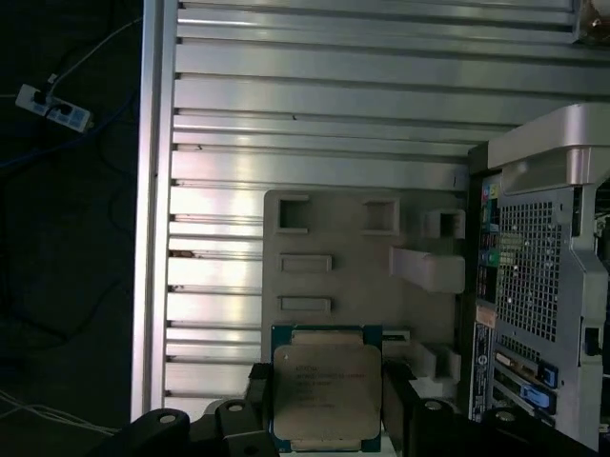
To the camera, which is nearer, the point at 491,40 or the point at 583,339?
the point at 583,339

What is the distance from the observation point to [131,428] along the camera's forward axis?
0.322ft

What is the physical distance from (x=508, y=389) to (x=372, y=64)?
374mm

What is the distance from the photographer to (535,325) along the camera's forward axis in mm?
316

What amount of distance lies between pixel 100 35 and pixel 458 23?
1.219 m

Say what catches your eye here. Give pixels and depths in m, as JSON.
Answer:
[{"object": "grey fixture block", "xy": [363, 253], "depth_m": 0.420}, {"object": "cpu", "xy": [325, 388], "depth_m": 0.148}]

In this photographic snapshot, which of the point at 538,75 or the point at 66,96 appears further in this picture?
the point at 66,96

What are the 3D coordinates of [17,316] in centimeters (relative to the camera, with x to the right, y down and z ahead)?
(-93.2, 26.9, 121.7)

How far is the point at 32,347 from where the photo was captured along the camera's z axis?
48.17 inches

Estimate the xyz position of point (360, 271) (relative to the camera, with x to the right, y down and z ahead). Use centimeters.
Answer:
(6.4, 4.2, 42.0)

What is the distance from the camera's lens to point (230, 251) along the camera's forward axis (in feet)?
1.391

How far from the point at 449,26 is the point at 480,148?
155mm

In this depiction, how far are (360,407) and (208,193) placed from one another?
1.059ft

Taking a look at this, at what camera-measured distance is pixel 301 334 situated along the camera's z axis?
0.498 feet

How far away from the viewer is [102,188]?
1213 millimetres

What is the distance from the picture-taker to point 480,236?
0.408 m

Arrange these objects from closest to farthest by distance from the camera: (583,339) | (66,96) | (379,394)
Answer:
(379,394), (583,339), (66,96)

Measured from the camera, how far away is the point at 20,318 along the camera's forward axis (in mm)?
1217
